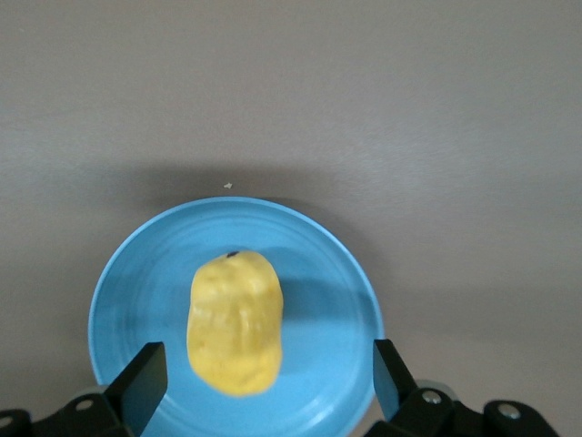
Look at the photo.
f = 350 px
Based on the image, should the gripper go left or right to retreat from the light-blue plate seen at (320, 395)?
left

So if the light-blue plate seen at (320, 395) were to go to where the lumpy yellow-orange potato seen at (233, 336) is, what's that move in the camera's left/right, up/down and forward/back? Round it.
5 centimetres to the left, 6 centimetres up, 5 centimetres back

